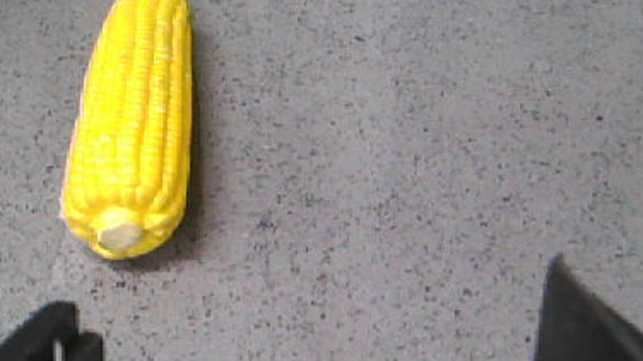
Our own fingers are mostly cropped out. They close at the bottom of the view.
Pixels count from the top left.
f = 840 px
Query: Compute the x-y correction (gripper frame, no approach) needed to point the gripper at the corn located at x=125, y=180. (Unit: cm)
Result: The in-plane displacement from the gripper axis to the corn located at x=125, y=180 amounts to 6.8 cm to the left and 5.8 cm down.
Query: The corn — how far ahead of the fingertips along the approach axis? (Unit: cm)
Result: Only counting the approach direction, the corn is forward of the fingertip plane by 18.8 cm.
